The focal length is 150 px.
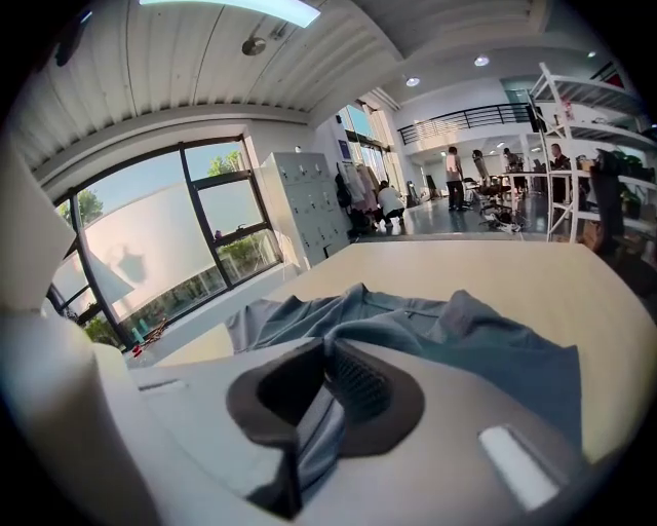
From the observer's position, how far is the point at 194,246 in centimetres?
163.8

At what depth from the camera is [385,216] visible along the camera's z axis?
10.288ft

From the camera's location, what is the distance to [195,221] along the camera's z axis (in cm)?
161.0

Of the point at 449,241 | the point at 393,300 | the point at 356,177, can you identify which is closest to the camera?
the point at 393,300

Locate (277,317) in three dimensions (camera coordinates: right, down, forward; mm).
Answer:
(-121, 126, 341)

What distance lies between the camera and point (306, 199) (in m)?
1.938

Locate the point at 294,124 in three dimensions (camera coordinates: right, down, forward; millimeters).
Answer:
(-623, -2453, 2136)

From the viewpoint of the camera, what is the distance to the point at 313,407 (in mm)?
145

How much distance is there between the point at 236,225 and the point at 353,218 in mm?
2175

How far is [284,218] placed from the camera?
1946 millimetres

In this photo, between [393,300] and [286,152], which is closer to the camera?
[393,300]

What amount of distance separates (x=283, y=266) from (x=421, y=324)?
88.18 inches

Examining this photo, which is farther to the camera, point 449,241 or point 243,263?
point 243,263

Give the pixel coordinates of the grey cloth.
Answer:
(412, 318)

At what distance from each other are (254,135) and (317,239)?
1.845 meters

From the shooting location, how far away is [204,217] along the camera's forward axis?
1.640 m

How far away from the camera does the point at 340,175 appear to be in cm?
268.7

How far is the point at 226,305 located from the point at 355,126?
5416mm
